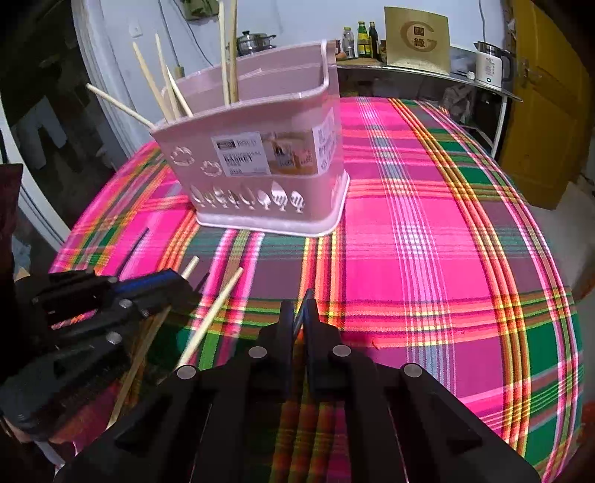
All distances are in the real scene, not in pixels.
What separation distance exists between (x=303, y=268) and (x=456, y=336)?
11.8cm

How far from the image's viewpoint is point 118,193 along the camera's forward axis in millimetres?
343

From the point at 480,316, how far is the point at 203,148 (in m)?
0.227

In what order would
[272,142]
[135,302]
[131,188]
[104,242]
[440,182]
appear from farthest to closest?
[131,188], [104,242], [440,182], [272,142], [135,302]

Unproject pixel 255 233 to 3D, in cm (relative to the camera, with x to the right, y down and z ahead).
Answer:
(-3.5, -1.4, 19.6)

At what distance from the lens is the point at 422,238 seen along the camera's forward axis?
0.160 meters

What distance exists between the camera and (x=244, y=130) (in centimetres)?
12.4

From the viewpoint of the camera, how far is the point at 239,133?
0.417 ft

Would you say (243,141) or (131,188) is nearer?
(243,141)

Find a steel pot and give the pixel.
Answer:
(255, 40)

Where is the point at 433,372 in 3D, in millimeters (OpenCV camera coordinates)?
(80, 72, 102)

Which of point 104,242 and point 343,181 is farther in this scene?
point 104,242

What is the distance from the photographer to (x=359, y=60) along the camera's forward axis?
0.784 m

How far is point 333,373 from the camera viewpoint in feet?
0.237

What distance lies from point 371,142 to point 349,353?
10.83 inches

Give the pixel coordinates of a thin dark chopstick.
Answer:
(307, 297)

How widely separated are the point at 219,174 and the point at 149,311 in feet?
0.364

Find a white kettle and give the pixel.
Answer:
[488,68]

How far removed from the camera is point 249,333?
0.462 feet

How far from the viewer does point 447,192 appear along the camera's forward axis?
0.186m
